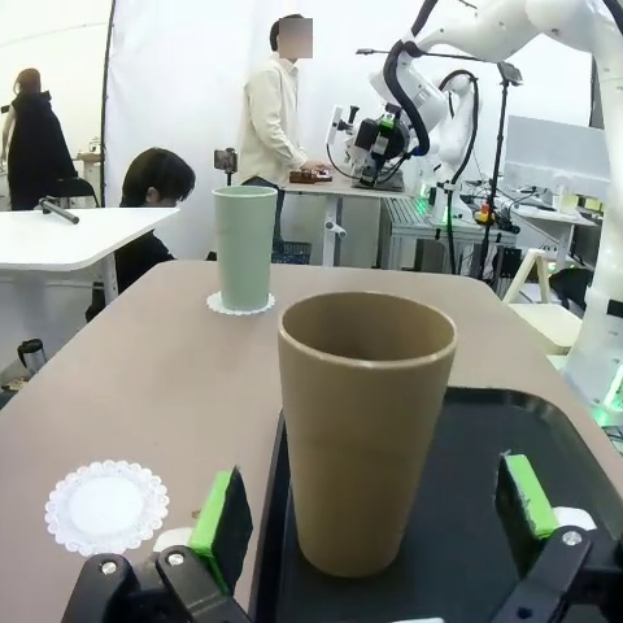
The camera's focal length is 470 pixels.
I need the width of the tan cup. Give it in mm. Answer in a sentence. I'd say 70 millimeters.
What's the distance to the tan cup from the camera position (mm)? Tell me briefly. Roughly 201 millimeters.
